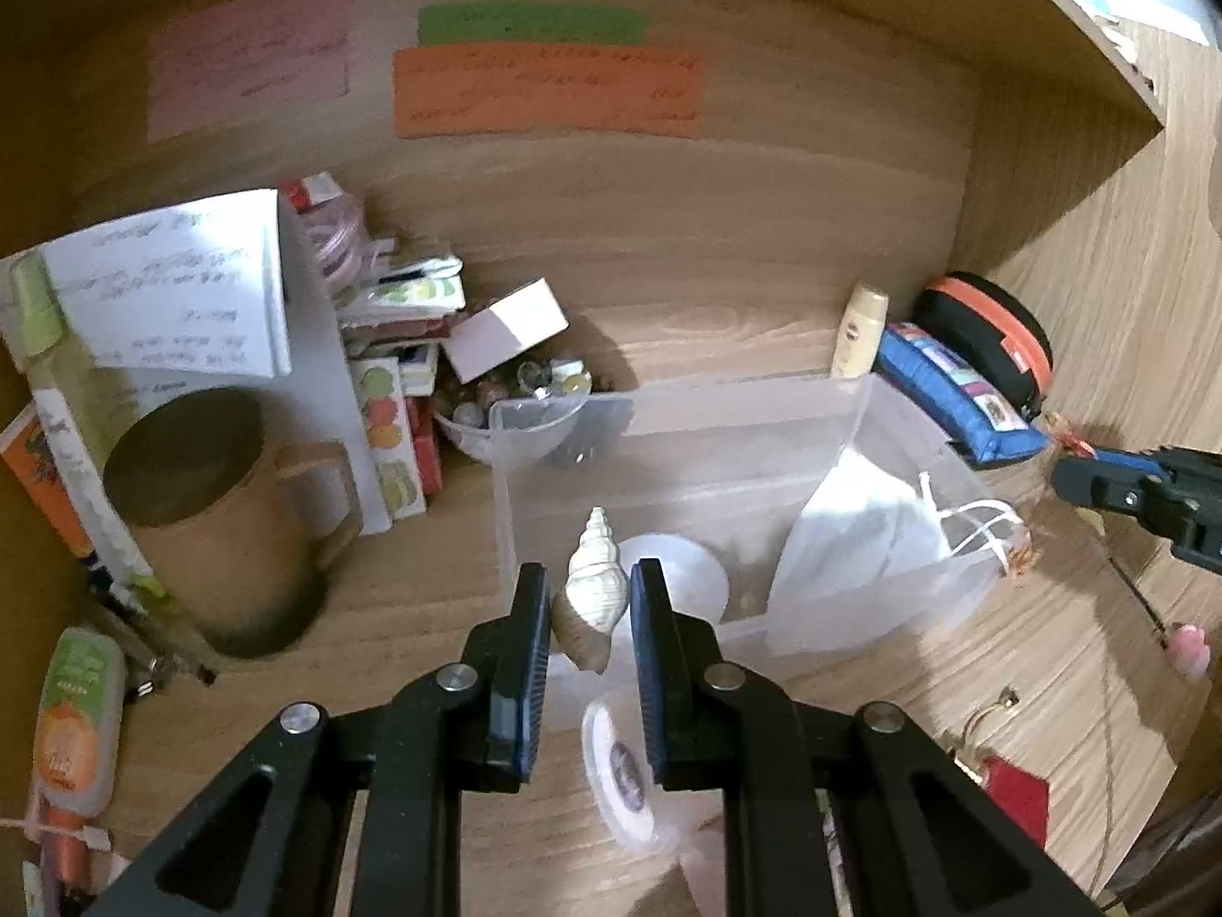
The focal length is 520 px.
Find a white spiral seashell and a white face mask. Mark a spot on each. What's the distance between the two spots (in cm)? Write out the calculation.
White spiral seashell: pixel (594, 584), depth: about 11.9 cm
White face mask: pixel (856, 533), depth: about 22.8 cm
Gap across the image: about 12.8 cm
Depth gap = 22.8 - 11.9 = 10.9 cm
Total distance = sqrt(gap across the image^2 + depth gap^2) = sqrt(12.8^2 + 10.9^2) = 16.8 cm
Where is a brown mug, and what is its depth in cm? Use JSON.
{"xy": [212, 516], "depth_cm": 16.8}
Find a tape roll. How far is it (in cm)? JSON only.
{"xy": [629, 770], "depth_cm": 15.7}
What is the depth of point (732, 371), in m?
0.457
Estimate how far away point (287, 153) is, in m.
0.254
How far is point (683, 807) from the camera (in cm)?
14.4
